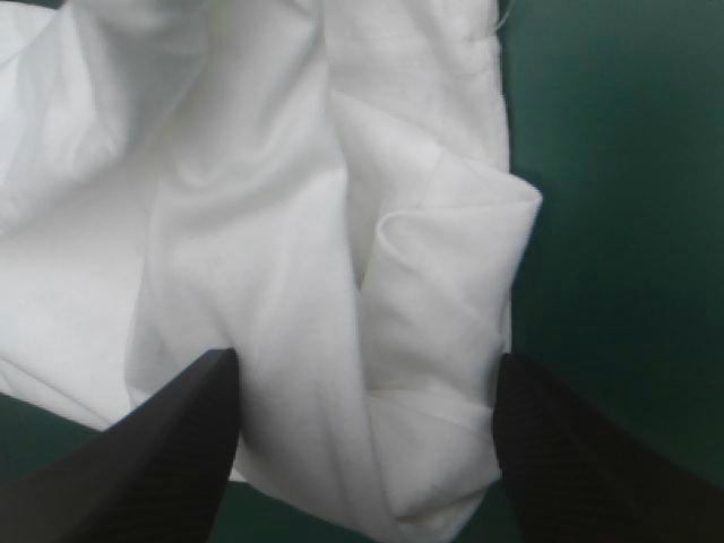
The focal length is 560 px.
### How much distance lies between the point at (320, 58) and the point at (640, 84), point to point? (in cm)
Around 6.7 centimeters.

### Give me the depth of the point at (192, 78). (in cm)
12.3 centimeters, roughly.

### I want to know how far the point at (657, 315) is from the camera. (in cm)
Depth: 12.2 centimeters.

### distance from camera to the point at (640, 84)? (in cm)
About 11.3 centimeters from the camera.

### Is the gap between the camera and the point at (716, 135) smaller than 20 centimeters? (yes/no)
yes

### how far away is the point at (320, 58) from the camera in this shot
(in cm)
The depth is 12.4 centimeters.

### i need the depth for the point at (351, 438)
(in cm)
It's 11.4 centimeters away.

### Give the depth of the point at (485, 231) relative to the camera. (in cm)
I'd say 12.1 centimeters.

